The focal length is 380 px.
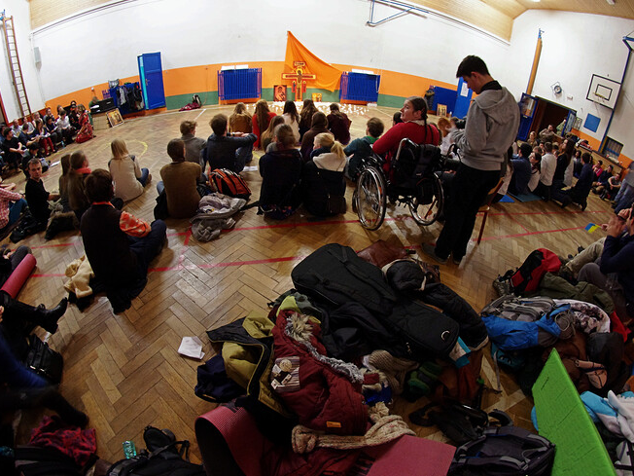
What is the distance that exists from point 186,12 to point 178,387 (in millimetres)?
9659

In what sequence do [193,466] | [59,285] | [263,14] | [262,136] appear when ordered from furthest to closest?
[263,14] → [262,136] → [59,285] → [193,466]

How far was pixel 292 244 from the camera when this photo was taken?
407cm

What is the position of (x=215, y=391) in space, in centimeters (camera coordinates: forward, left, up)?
(233, 63, -94)

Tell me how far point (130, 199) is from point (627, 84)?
27.7ft

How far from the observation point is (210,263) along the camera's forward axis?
12.3ft

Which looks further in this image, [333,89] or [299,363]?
[333,89]

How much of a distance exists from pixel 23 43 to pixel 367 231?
7652 millimetres

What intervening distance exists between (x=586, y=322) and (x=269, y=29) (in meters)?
10.2

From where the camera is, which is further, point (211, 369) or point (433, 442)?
point (211, 369)

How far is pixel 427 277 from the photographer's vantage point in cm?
300

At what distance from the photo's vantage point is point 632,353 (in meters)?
2.87

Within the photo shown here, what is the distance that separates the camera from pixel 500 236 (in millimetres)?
4616

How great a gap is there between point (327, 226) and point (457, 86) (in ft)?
28.4

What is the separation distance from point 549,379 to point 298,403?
155 cm

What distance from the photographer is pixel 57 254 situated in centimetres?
395

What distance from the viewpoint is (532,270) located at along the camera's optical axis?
336cm

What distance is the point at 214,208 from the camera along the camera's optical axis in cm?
442

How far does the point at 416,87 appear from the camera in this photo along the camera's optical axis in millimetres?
11101

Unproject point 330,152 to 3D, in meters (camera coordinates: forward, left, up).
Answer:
(4.28, -0.15, 0.96)

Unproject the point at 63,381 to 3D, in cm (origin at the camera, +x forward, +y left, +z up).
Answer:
(259, 174, -98)

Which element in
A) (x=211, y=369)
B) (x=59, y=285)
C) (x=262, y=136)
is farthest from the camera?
(x=262, y=136)

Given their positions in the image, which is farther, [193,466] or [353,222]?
[353,222]
